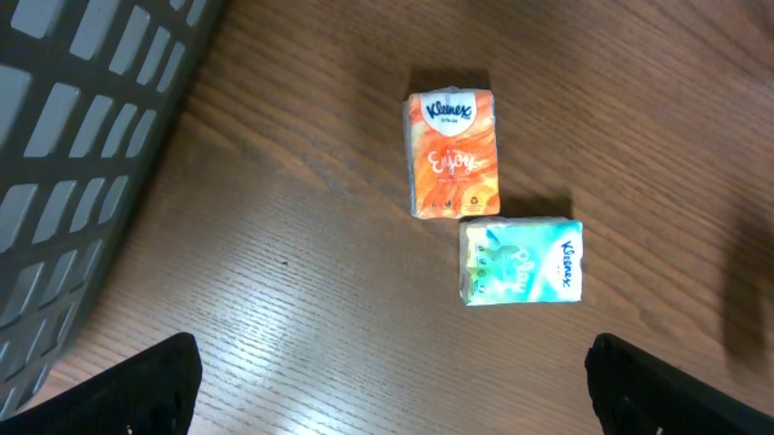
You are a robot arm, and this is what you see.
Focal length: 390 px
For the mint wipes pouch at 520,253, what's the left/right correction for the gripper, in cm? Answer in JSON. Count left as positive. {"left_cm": -8.0}
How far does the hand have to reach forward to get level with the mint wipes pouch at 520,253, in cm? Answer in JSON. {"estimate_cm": 13.4}
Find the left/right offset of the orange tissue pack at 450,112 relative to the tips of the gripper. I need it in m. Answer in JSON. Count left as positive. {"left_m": -0.036}
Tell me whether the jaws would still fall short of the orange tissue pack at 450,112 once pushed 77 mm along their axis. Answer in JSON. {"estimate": true}
